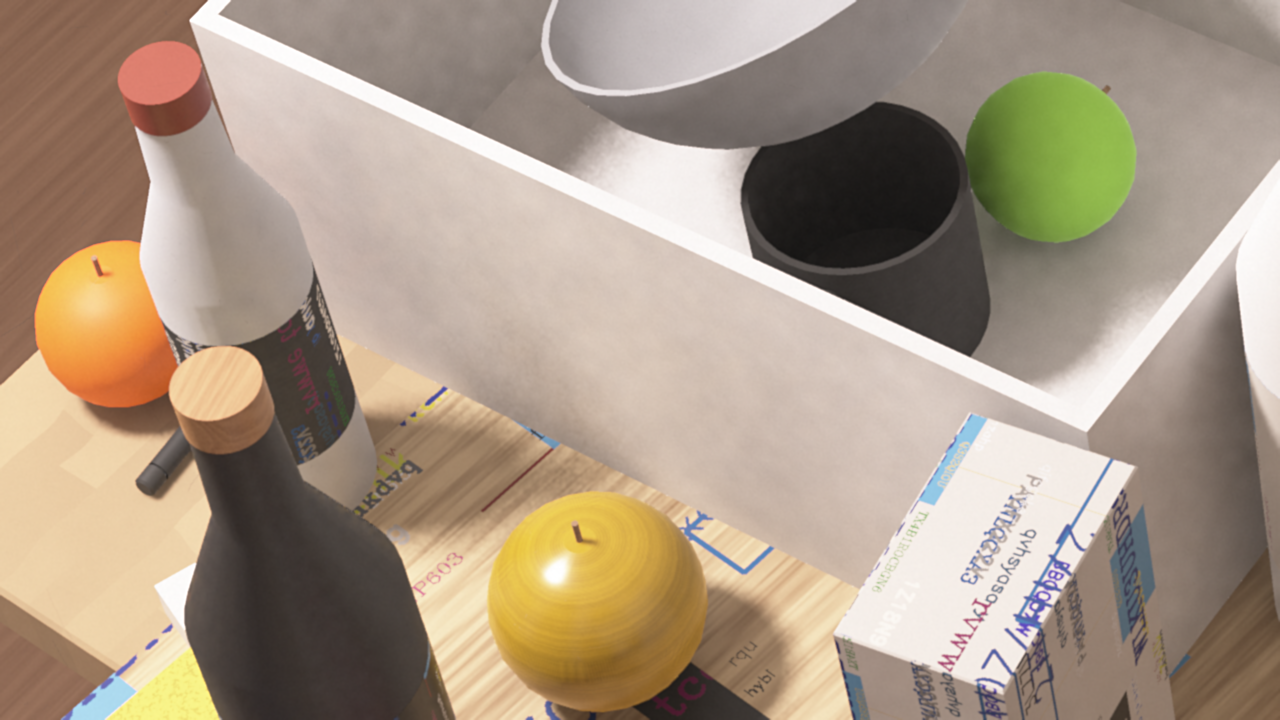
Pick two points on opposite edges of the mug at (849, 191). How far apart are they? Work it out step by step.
Real size ≈ 9.3 cm
Edges: (759, 150), (981, 251)
Size in pixels = √((981 − 759)² + (251 − 150)²) = 244 px
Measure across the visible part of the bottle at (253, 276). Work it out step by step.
Real size ≈ 5.9 cm
Edges: (157, 309), (310, 257)
Size in pixels = √((310 − 157)² + (309 − 257)²) = 162 px
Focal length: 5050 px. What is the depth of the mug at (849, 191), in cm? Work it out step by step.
Depth = focal length × real size / size in pixels = 5050 × 9.3 / 244 = 192.5 cm
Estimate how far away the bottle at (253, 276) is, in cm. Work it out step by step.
Depth = focal length × real size / size in pixels = 5050 × 5.9 / 162 = 183.9 cm
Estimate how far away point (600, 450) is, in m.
1.93
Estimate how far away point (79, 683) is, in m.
2.75
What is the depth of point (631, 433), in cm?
189.8
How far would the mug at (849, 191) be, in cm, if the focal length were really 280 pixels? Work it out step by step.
Depth = focal length × real size / size in pixels = 280 × 9.3 / 244 = 10.7 cm
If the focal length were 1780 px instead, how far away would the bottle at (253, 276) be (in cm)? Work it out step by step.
Depth = focal length × real size / size in pixels = 1780 × 5.9 / 162 = 64.8 cm
